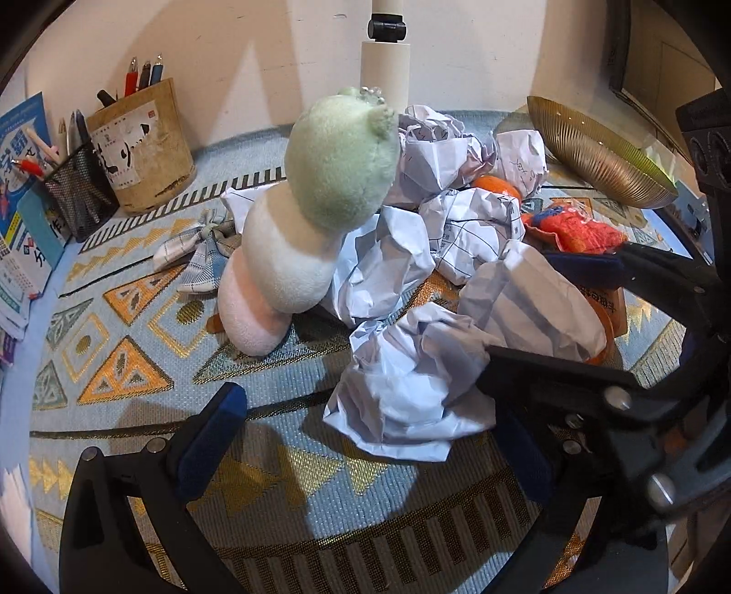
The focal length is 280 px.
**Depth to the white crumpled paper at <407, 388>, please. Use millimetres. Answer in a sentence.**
Relative to the camera, the white crumpled paper at <407, 388> sits at a depth of 75 millimetres.

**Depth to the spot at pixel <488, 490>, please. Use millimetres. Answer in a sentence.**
Relative to the camera, the spot at pixel <488, 490> sits at a depth of 86 millimetres.

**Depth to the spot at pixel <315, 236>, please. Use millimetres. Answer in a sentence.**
Relative to the camera, the spot at pixel <315, 236> sits at a depth of 80 millimetres.

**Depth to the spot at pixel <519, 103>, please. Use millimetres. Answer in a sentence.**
Relative to the camera, the spot at pixel <519, 103> sits at a depth of 296 millimetres.

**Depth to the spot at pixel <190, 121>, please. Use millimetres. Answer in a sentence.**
Relative to the camera, the spot at pixel <190, 121> sits at a depth of 221 millimetres.

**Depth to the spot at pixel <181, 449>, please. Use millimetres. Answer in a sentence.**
Relative to the camera, the spot at pixel <181, 449> sits at a depth of 60 millimetres.

